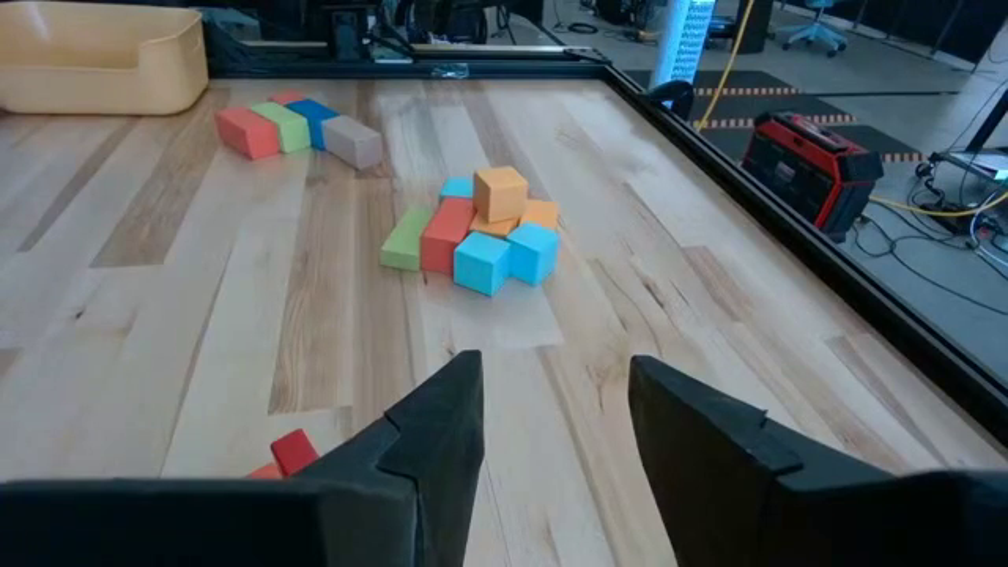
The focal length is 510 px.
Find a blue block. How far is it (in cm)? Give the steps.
Location: (481, 252)
Edge pixels: (471, 289), (491, 236)
Apparent size = sqrt((491 - 471)^2 + (289 - 236)^2) = 57 px
Real size ≈ 3.9 cm
Distance = focal length * real size / apparent size = 510 * 3.9 / 57 = 34.9 cm
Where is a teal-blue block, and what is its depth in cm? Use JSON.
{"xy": [317, 112], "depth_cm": 51.6}
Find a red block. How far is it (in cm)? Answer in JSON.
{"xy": [446, 230], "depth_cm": 36.2}
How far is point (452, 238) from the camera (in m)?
0.355
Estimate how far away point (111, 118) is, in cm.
53.4
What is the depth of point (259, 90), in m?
0.627
